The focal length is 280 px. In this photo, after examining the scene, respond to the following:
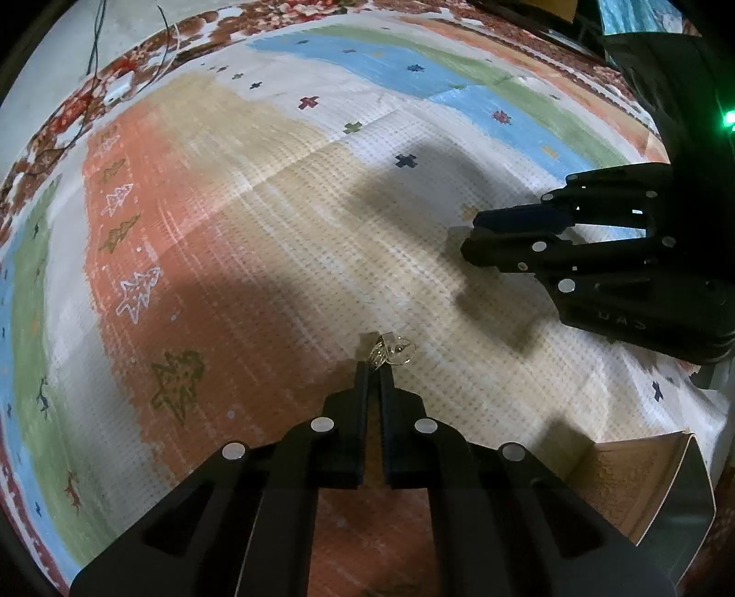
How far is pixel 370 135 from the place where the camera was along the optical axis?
7.18 inches

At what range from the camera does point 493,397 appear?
0.381 feet

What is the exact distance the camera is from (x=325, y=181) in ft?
0.537

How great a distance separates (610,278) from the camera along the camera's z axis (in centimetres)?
7.4

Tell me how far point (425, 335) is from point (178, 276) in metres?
0.140

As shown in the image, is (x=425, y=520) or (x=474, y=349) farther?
(x=474, y=349)

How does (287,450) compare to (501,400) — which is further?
(501,400)

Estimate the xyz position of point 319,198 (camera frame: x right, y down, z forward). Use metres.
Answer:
(-0.032, -0.063, 0.159)

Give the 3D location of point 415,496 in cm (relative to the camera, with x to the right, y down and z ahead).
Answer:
(1.8, 8.2, 9.9)

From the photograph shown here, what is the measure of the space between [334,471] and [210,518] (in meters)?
0.034

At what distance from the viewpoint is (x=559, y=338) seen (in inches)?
5.02

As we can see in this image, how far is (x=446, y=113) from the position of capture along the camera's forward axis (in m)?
0.200

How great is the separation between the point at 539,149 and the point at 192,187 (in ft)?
0.950

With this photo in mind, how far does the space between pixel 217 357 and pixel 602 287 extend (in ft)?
0.543

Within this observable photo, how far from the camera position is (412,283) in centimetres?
13.8

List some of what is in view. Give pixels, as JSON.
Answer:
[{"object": "clear stone", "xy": [391, 352]}, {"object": "brown cardboard box", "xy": [643, 487]}]

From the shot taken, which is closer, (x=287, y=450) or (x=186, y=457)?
(x=287, y=450)

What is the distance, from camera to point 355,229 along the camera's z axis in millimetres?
150
